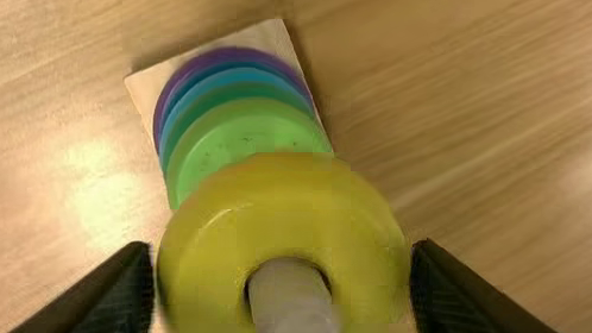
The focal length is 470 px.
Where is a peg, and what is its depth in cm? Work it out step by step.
Pixel: (293, 310)
Edges: (253, 323), (332, 304)
Size in pixels = sqrt((332 - 253)^2 + (323 - 304)^2) = 81 px
Physical size ≈ 1.3 cm
Depth = focal length * physical size / size in pixels = 470 * 1.3 / 81 = 7.5 cm
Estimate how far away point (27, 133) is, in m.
0.239
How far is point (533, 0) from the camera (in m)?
0.272
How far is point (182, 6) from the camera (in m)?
0.240
